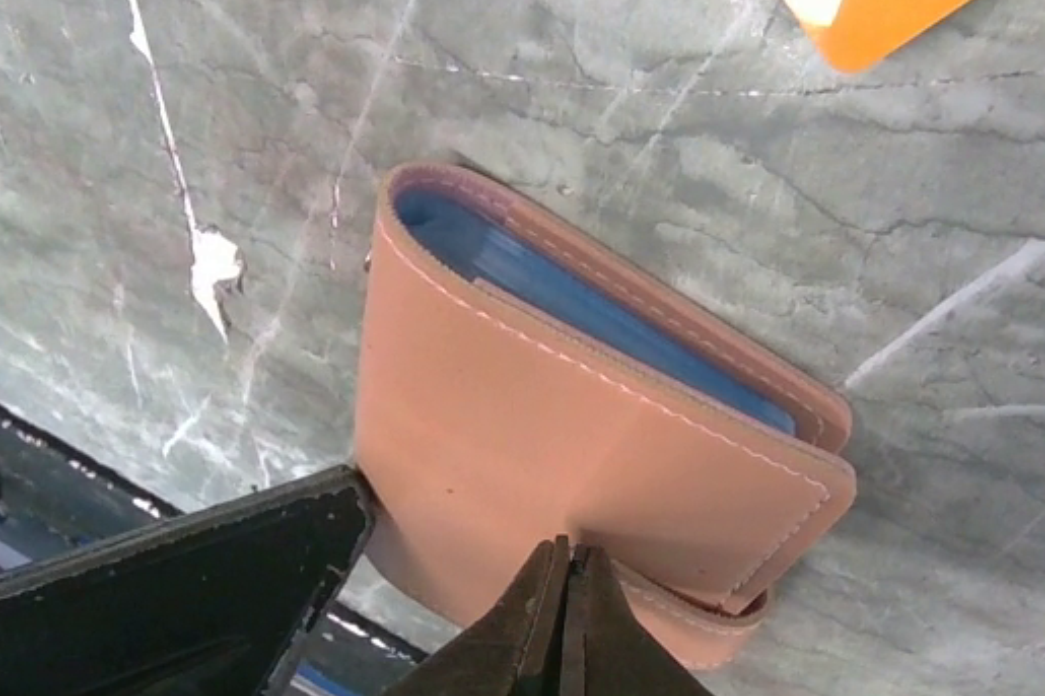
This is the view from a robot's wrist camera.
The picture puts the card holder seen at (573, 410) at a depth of 129 mm.
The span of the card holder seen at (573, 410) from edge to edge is 76 mm.
